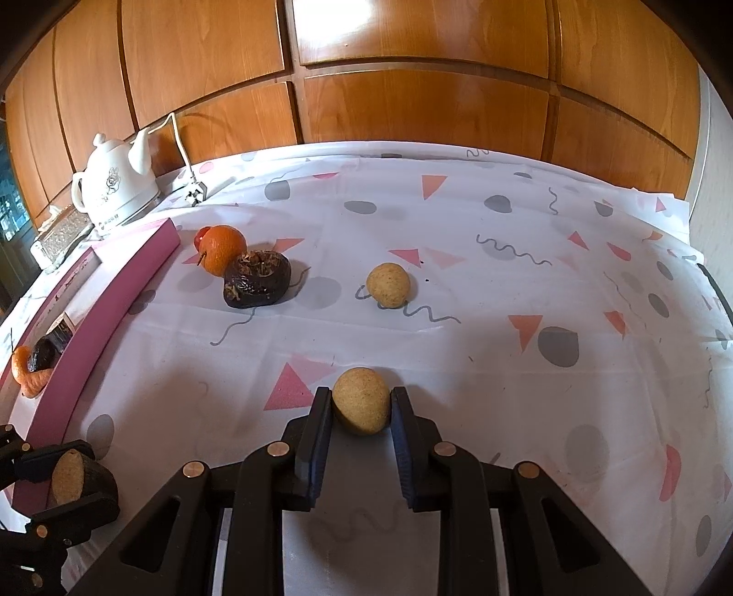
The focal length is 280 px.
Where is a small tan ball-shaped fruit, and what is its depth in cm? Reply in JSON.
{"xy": [360, 392], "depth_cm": 11.1}
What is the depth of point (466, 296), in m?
0.171
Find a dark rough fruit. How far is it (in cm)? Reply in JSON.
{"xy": [258, 278], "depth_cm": 16.6}
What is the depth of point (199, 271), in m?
0.209
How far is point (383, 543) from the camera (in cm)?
8.2
